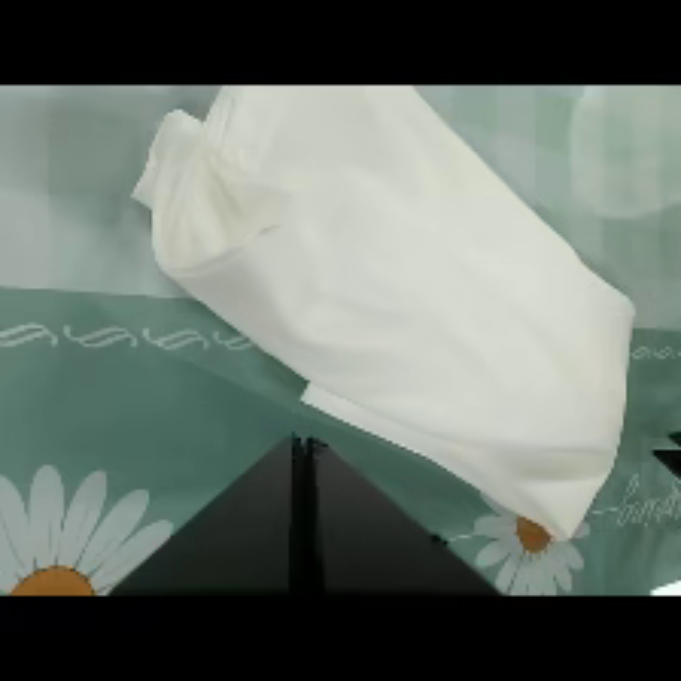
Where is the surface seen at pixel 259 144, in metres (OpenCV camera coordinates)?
(-0.027, -0.100, 0.349)

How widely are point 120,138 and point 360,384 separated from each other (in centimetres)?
16.3

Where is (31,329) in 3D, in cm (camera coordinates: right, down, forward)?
(-11.5, -0.9, 29.5)

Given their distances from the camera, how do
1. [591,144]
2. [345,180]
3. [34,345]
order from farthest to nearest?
[591,144]
[345,180]
[34,345]

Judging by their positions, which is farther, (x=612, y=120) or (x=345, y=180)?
(x=612, y=120)

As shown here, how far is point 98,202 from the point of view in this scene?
1.021 ft

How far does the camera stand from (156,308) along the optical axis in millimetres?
326

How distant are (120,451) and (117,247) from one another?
0.088 meters

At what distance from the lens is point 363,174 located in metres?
0.378

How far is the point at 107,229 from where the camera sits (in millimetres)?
314

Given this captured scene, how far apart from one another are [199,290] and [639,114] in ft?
1.306

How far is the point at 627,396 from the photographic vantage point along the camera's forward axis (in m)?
0.538

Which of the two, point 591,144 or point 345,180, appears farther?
point 591,144

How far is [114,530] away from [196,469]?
0.147 feet

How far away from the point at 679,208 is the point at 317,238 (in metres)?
0.368

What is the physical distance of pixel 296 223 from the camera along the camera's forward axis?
35.4 cm

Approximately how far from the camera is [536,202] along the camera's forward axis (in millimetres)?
480

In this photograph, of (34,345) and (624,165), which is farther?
(624,165)

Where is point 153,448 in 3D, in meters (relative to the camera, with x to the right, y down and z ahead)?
(-0.073, 0.043, 0.324)

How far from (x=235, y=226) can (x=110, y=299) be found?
2.60 inches

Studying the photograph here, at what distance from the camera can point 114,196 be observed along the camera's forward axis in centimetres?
31.5

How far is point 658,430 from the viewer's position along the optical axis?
0.559 metres

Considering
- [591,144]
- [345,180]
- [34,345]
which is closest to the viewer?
[34,345]
